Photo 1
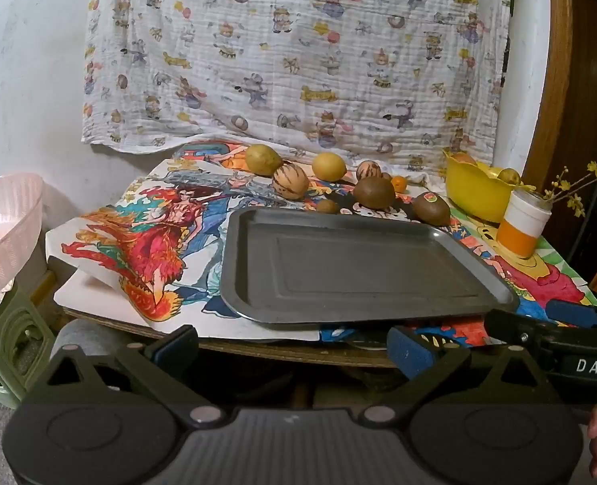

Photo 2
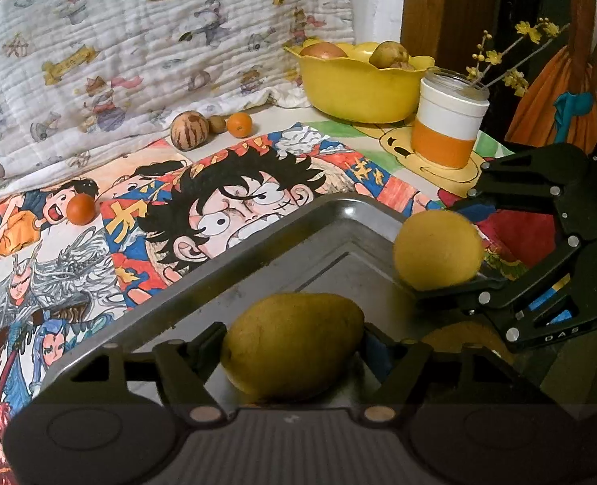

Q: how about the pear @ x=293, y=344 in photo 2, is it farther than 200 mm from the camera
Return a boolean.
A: False
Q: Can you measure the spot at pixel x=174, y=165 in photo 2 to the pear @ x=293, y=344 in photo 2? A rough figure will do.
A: It's about 281 mm.
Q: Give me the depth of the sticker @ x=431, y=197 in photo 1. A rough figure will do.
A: Roughly 436 mm.
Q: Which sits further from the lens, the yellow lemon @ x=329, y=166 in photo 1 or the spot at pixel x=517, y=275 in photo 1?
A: I'd go with the yellow lemon @ x=329, y=166 in photo 1.
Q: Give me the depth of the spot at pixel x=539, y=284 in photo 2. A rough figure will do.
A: I'd estimate 114 mm.
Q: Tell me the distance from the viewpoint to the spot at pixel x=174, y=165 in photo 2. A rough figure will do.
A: Around 318 mm.
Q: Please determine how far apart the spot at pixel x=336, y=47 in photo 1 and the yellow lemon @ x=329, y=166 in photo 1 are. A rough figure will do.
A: ~254 mm
